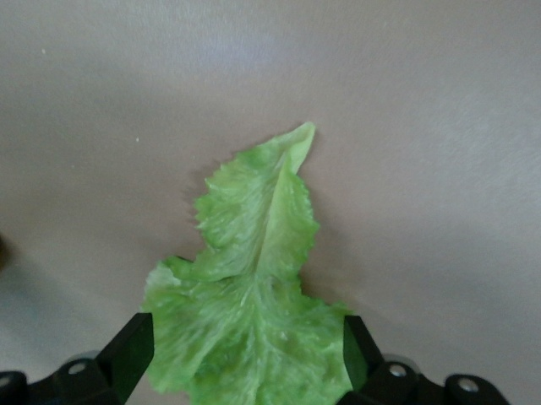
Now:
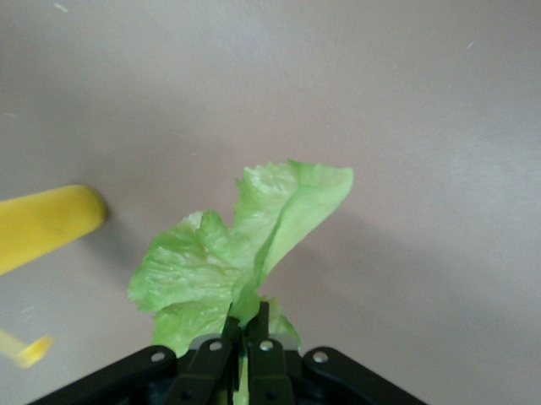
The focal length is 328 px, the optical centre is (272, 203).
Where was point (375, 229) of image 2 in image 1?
[464, 243]
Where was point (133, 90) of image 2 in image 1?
[15, 32]
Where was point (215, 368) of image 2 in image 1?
on the gripper
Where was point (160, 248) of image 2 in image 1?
moved
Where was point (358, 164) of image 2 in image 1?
[430, 132]
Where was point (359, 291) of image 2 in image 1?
[439, 348]
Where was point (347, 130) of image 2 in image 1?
[406, 71]
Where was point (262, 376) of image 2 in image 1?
on the gripper
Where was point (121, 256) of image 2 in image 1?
[35, 321]
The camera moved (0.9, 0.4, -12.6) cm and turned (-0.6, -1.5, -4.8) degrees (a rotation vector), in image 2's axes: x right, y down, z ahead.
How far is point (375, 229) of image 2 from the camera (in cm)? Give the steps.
Same point in image 1: (464, 243)
Lens distortion: small
Corrected for the turn = (464, 243) rotated by (0.6, 1.5, 4.8) degrees = (471, 257)
Parallax in x = 471 - 375 = 96 px
Pixels from centre = 471 - 272 = 199 px
Depth = (focal length × move right - pixels from centre × move ahead) / parallax = (328 × 0.9 - 199 × (-12.6)) / 96 = (295.2 - (-2507.4)) / 96 = 2802.6 / 96 = 29.2 cm
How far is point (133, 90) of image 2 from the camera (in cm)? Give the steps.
Same point in image 1: (15, 32)
Lens distortion: small
Corrected for the turn = (15, 32) rotated by (0.6, 1.5, 4.8) degrees = (42, 11)
Parallax in x = 42 - 133 = -91 px
Pixels from centre = 42 - 272 = -230 px
Depth = (focal length × move right - pixels from centre × move ahead) / parallax = (328 × 0.9 - (-230) × (-12.6)) / (-91) = (295.2 - 2898) / (-91) = -2602.8 / (-91) = 28.6 cm
